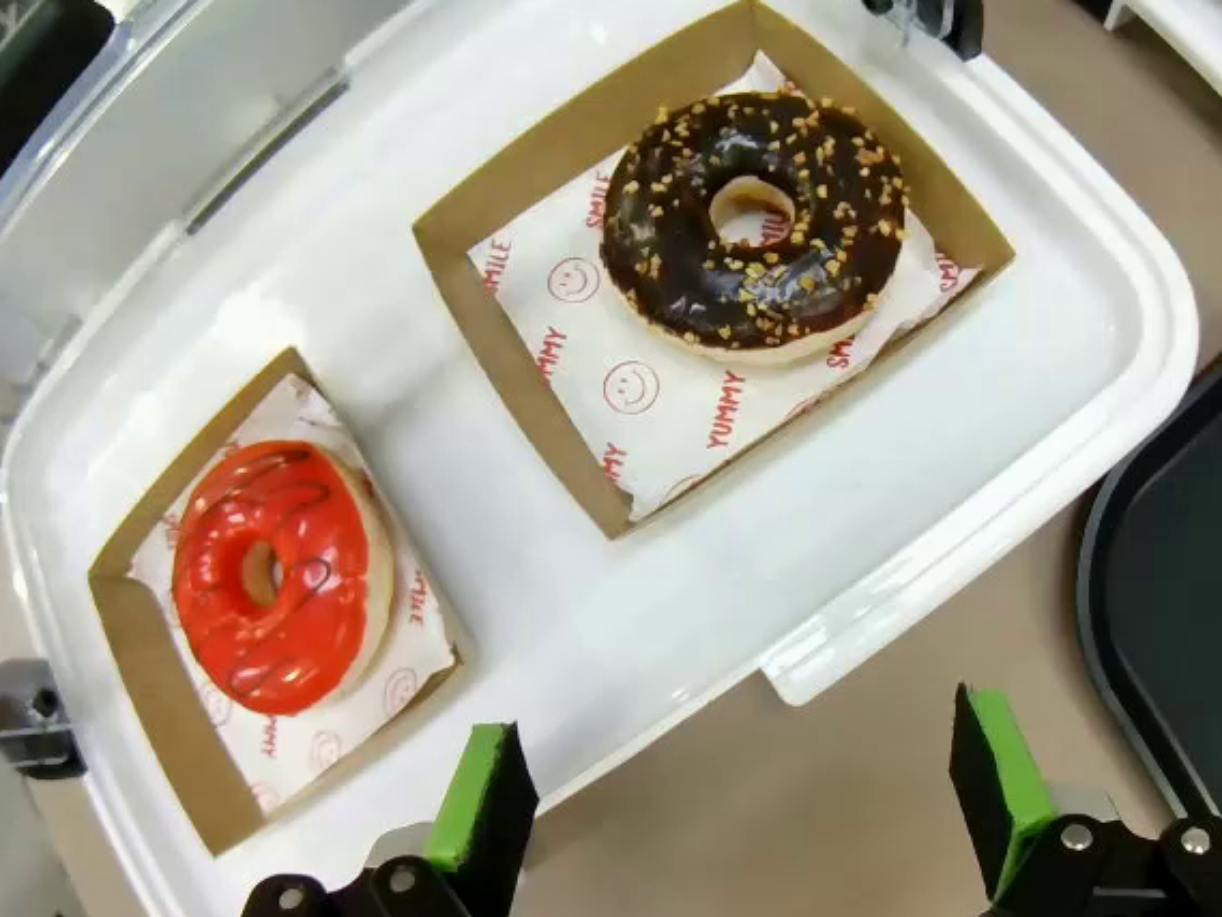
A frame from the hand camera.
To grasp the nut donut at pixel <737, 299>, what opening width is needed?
0.089 metres.

